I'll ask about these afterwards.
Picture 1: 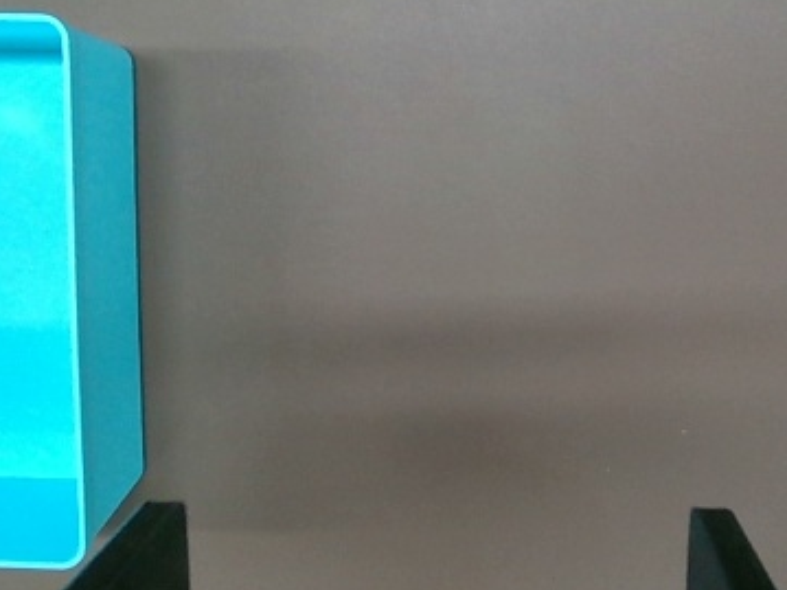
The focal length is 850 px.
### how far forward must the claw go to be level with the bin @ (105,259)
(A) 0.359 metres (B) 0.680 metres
A

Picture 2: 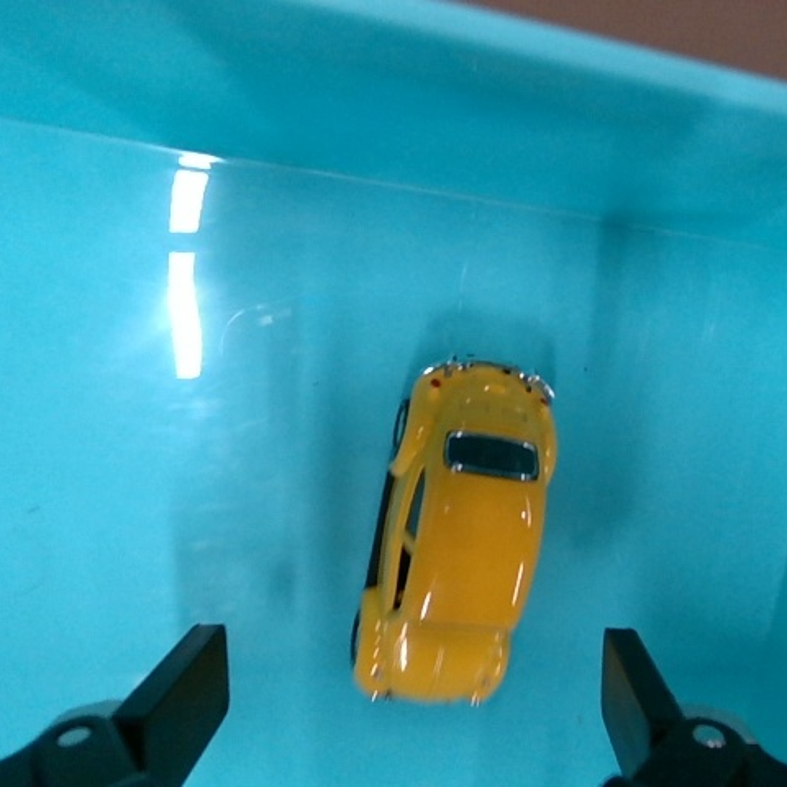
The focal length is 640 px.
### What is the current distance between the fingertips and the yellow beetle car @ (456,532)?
0.030 metres

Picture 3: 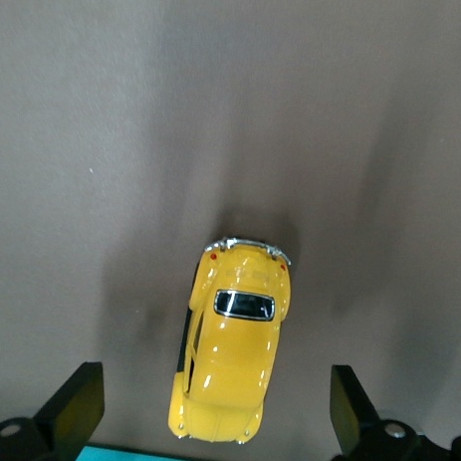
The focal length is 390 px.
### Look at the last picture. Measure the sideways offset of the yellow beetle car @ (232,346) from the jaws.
0.006 metres right

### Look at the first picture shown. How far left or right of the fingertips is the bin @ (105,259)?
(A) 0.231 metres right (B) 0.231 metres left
B

